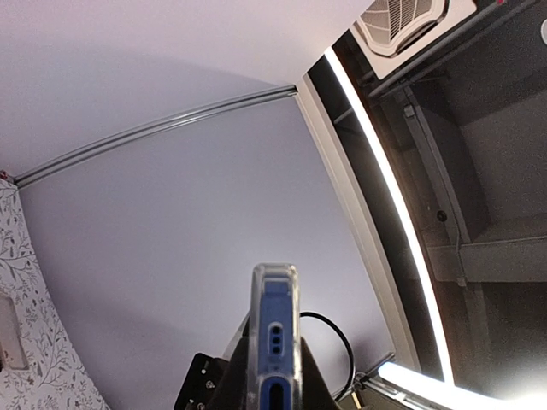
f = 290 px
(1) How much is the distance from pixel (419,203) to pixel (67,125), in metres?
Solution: Around 2.94 m, point to point.
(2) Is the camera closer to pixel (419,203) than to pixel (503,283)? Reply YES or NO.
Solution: NO
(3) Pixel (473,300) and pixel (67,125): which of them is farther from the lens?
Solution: The farther one is pixel (473,300).
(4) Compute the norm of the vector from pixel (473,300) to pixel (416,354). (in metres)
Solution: Around 0.98 m.
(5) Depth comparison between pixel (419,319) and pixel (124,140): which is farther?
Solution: My answer is pixel (419,319).
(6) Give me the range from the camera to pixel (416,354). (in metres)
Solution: I'd say 2.67 m.
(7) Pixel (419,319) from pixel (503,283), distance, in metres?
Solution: I get 1.00 m.
